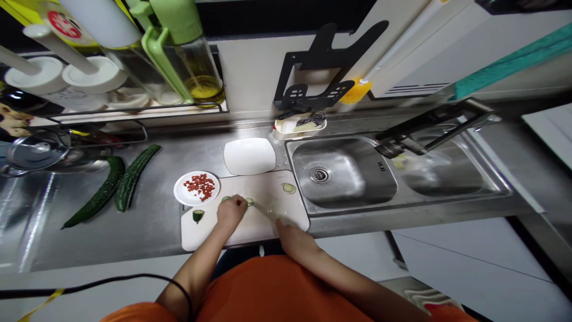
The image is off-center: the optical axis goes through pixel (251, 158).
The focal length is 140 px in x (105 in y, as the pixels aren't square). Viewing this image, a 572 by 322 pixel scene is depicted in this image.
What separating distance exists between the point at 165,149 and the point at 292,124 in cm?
49.8

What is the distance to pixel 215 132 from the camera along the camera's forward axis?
0.583 meters

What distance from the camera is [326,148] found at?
69.4 cm

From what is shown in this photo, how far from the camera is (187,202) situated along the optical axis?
0.449m

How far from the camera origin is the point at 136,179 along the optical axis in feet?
1.619

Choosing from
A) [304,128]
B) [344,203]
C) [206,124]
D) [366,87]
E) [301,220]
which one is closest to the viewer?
[366,87]

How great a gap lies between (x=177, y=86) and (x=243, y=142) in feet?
1.131

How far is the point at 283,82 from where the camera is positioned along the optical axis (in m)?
0.364

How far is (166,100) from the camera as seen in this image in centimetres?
28.9

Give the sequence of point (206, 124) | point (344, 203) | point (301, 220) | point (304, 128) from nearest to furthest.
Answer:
point (301, 220) < point (304, 128) < point (206, 124) < point (344, 203)

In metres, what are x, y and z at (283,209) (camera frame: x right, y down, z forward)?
(0.105, 0.222, 0.463)

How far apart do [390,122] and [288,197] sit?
61.2cm

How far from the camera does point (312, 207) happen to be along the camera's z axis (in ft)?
1.606

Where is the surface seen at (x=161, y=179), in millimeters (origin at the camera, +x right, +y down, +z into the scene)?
(-320, 101, 506)

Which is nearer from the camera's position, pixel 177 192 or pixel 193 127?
pixel 177 192

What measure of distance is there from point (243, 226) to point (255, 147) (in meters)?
0.344

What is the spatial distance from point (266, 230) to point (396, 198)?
492 millimetres

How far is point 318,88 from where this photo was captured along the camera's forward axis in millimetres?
415

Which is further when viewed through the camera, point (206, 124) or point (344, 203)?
point (344, 203)

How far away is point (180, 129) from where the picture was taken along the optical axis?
1.924ft

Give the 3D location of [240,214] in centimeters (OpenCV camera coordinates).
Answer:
(-2.9, 20.1, 38.5)

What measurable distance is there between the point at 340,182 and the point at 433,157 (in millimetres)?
431
